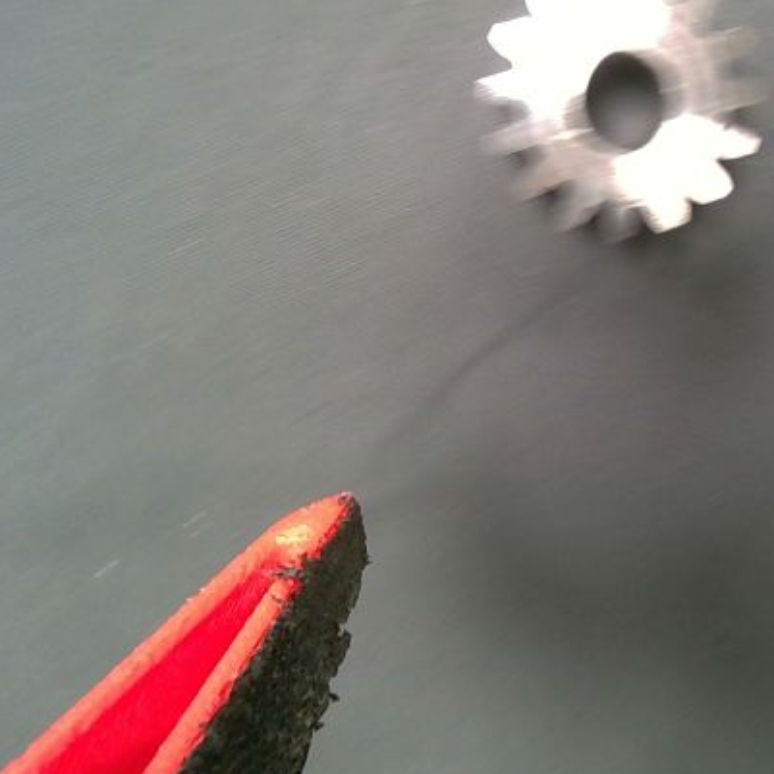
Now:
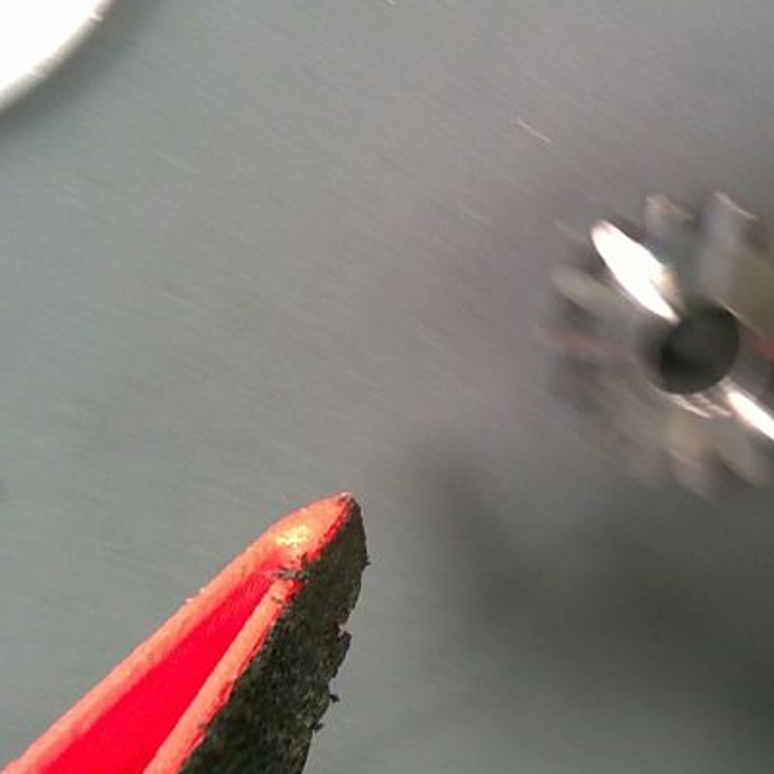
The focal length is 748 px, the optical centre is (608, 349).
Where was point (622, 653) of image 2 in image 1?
[534, 441]
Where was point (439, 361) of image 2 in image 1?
[357, 138]
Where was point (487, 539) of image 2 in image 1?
[403, 323]
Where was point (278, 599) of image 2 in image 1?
on the gripper
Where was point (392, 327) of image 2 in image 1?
[311, 102]
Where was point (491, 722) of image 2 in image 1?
[407, 514]
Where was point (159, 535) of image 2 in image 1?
[74, 318]
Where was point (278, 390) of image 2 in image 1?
[198, 166]
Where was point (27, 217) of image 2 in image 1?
out of view
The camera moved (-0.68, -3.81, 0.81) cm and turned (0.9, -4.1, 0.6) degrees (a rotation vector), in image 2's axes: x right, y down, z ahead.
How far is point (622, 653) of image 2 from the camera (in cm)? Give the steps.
Match in image 1: (534, 441)
Lens distortion: small
Without the rotation = (534, 441) rotated by (-0.9, 4.1, -0.6) degrees = (589, 453)
Shift in y = 453 - 653 = -200 px
Pixels from centre = 453 - 349 = 104 px
Depth = (focal length · move down - pixels from centre · move ahead) / shift = (748 · (-3.81) - 104 · 0.81) / (-200) = (-2849.88 - 84.24) / (-200) = -2934.12 / (-200) = 14.7 cm
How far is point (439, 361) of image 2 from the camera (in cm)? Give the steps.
Match in image 1: (357, 138)
Lens distortion: small
Without the rotation = (357, 138) rotated by (-0.9, 4.1, -0.6) degrees = (414, 157)
Shift in y = 157 - 361 = -204 px
Pixels from centre = 157 - 349 = -192 px
Depth = (focal length · move down - pixels from centre · move ahead) / shift = (748 · (-3.81) - (-192) · 0.81) / (-204) = (-2849.88 - (-155.52)) / (-204) = -2694.36 / (-204) = 13.2 cm
